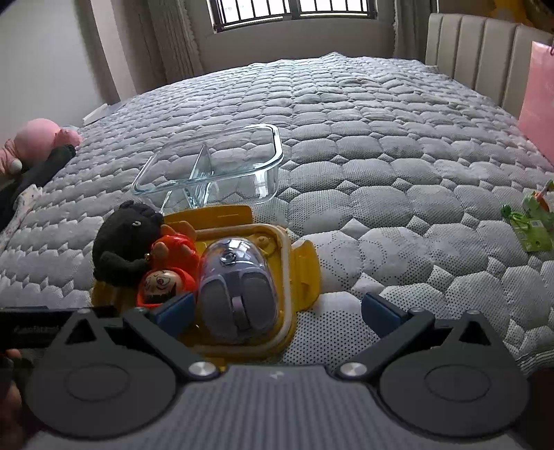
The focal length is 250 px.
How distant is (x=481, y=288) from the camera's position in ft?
0.576

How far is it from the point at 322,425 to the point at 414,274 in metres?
0.199

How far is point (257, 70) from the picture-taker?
0.982 m

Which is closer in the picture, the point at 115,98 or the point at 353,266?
the point at 353,266

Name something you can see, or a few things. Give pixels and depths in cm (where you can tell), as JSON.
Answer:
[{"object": "yellow lid", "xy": [301, 263], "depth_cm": 22.4}, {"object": "purple computer mouse", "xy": [239, 280], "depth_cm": 18.5}, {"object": "pink bag", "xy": [537, 100]}, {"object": "green packet", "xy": [530, 222]}, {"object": "clear glass divided container", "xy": [215, 166]}, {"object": "pink plush toy", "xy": [38, 138]}]

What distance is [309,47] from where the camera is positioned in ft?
5.500

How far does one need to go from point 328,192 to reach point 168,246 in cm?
19.0

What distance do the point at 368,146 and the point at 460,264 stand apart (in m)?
0.236

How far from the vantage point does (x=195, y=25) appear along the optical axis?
1553 mm

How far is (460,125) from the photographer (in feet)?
1.329

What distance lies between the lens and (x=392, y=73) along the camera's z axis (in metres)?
0.690

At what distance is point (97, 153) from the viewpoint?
598 millimetres

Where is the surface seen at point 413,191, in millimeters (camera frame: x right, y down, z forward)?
(167, -50, 281)

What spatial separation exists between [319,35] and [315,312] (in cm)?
217.5

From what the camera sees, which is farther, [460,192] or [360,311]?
[460,192]

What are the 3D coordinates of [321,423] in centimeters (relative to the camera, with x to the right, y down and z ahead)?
(0.9, 3.7, 4.0)

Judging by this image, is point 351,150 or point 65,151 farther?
point 65,151

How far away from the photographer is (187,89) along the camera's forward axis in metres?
0.938
